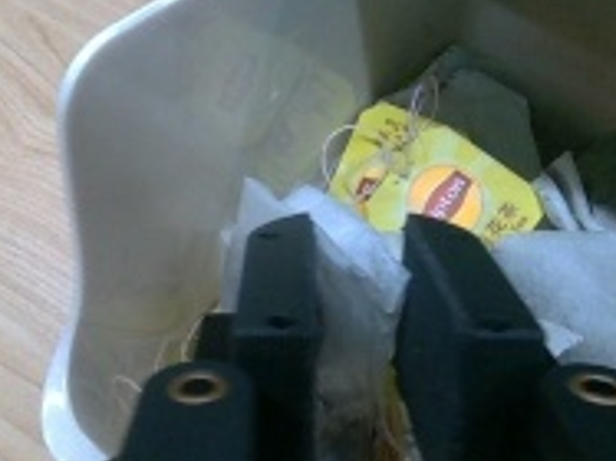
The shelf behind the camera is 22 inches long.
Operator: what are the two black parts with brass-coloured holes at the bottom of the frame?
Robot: The gripper's fingers.
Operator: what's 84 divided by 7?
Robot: 84 divided by 7 is 12.
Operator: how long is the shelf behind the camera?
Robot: The shelf is 22 inches long.
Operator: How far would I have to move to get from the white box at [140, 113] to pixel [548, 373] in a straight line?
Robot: 6.4 centimeters
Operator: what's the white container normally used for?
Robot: Holding or storing small items.
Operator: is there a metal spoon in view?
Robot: No, there's no metal spoon in view.
